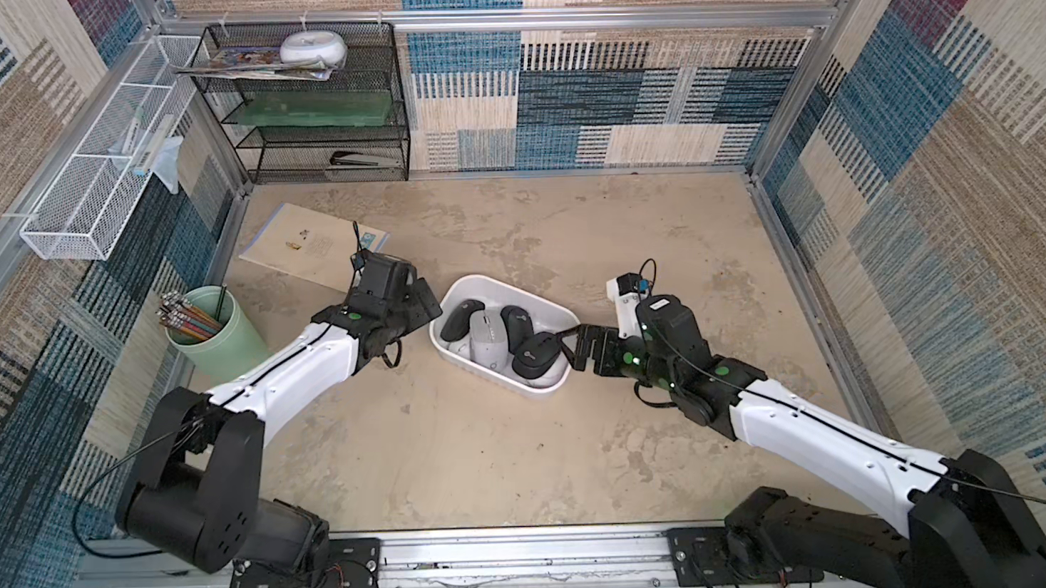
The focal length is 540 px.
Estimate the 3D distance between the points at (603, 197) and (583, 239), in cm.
11.9
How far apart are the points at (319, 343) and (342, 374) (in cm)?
4.7
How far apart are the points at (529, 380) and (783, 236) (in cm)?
68.4
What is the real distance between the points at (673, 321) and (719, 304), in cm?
44.8
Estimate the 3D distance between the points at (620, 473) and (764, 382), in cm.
33.1
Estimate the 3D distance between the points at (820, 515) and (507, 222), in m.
0.717
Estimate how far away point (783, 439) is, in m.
0.540
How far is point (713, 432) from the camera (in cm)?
62.4
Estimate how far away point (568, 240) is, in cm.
111.9
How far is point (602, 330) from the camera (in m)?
0.752
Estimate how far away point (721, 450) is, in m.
0.847
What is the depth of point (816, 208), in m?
1.072
